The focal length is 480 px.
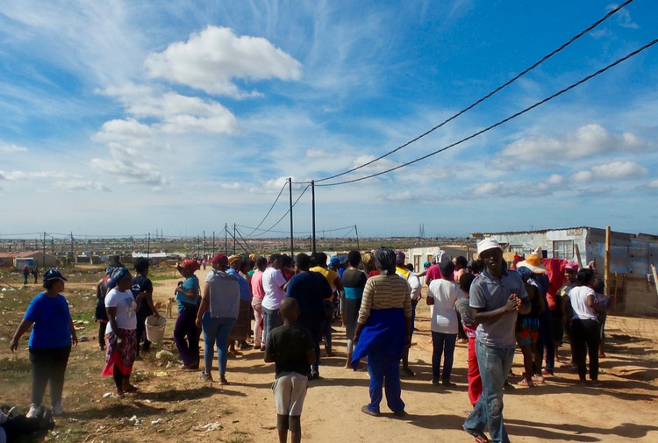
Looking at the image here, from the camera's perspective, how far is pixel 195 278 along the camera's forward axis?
306 inches

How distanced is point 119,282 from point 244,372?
266 cm

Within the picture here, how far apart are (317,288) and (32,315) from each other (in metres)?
3.44

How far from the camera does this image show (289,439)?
5.04 metres

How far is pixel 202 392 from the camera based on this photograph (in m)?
6.70

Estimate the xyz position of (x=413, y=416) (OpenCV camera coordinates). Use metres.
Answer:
(0.95, 2.19, 5.46)

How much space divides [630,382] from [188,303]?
6.92 meters

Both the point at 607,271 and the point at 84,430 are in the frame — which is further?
the point at 607,271

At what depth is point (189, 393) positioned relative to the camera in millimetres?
6656

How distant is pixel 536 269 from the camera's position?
6.82m

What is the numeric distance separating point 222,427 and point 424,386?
2902mm

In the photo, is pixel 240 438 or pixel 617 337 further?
pixel 617 337

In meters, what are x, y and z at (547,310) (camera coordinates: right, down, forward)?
(3.35, 1.36, 7.46)

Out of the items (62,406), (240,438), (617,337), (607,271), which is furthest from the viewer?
(607,271)

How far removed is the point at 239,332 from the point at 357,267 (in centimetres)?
290

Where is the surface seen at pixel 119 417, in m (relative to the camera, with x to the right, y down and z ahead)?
(-2.50, 2.34, 5.79)

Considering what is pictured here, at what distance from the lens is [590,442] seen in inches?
187

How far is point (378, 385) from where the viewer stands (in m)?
5.38

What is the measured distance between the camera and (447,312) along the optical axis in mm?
6461

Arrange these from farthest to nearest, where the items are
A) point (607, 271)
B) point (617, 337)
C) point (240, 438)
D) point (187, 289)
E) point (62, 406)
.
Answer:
point (607, 271) > point (617, 337) > point (187, 289) > point (62, 406) > point (240, 438)

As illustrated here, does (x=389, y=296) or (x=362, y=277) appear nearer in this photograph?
(x=389, y=296)

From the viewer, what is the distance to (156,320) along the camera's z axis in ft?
26.9

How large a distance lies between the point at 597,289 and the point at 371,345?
5015mm
